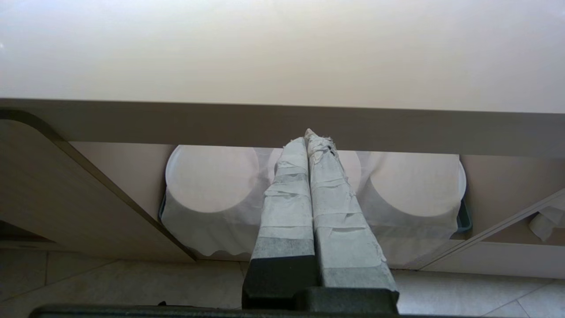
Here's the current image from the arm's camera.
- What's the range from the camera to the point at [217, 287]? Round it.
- Approximately 103 cm.
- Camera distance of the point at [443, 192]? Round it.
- That's 69 cm.
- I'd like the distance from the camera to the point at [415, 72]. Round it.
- About 33 cm.
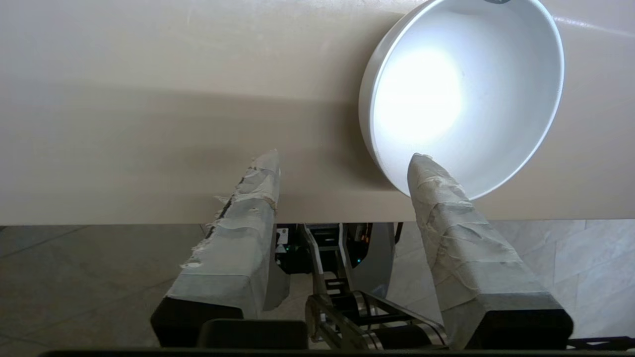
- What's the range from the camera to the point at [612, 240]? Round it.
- Approximately 180 cm.
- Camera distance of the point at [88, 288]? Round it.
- That's 122 cm.
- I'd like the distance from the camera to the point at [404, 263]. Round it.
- About 148 cm.
